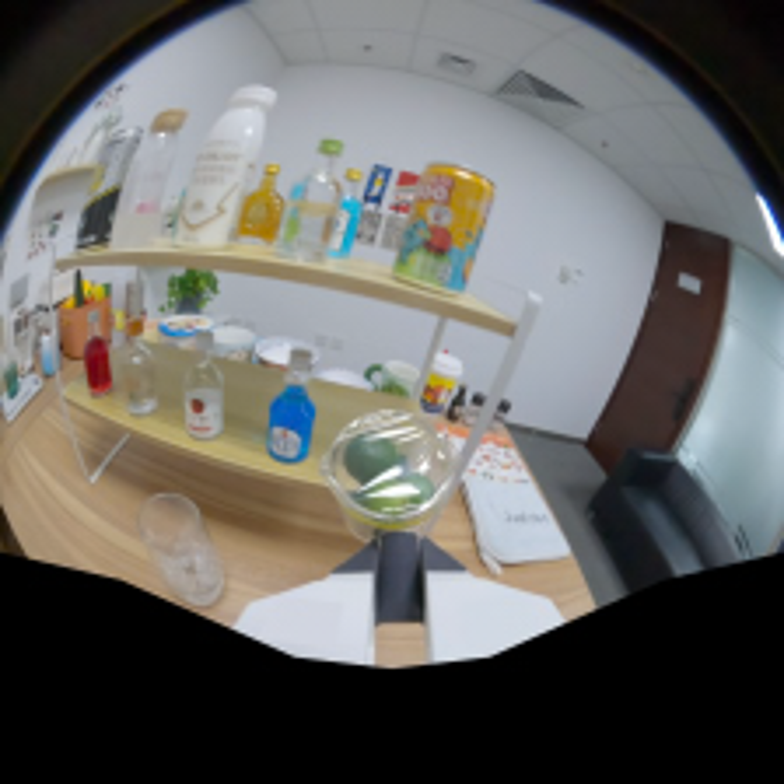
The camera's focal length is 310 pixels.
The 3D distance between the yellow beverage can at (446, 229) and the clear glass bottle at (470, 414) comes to 61.7 centimetres.
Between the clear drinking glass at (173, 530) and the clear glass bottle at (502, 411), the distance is 72.8 centimetres.
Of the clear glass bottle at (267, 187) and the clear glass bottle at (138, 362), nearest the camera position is the clear glass bottle at (138, 362).
